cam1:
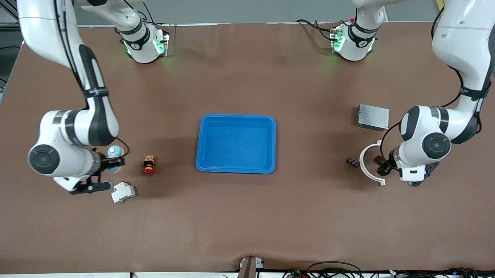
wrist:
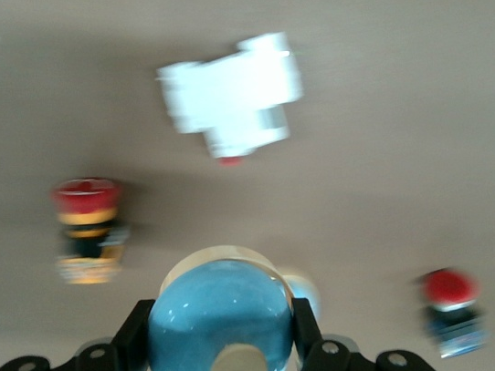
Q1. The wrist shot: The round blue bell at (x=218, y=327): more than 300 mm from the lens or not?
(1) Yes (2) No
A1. (2)

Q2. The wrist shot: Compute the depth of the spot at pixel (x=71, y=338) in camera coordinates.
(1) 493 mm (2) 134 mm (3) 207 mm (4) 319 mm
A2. (4)

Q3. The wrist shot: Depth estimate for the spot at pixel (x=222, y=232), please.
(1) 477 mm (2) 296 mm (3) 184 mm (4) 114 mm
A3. (2)

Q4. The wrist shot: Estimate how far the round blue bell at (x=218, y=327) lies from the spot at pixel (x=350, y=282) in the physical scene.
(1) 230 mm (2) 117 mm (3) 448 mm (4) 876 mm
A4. (1)

